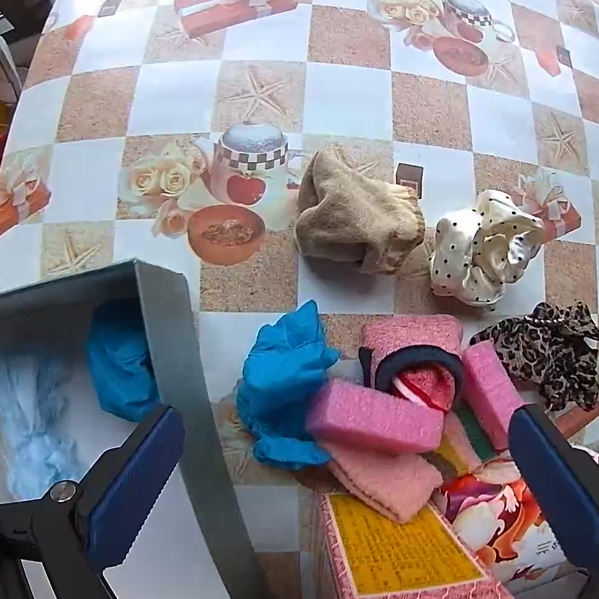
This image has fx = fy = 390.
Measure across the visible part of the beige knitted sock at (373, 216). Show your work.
Actual span ≈ 7.9 cm
Edges: (297, 196), (423, 230)
Apparent span = √((423 - 297)² + (230 - 196)²) = 131 px
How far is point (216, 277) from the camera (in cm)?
24.6
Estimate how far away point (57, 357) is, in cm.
21.6
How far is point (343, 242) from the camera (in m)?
0.219
